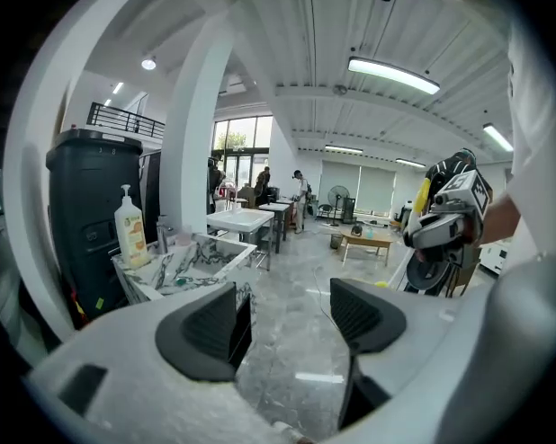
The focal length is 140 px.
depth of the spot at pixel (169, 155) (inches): 24.8
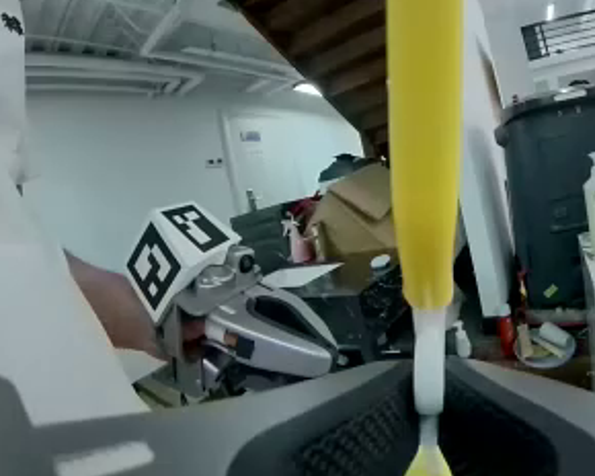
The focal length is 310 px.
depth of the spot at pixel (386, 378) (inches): 3.6
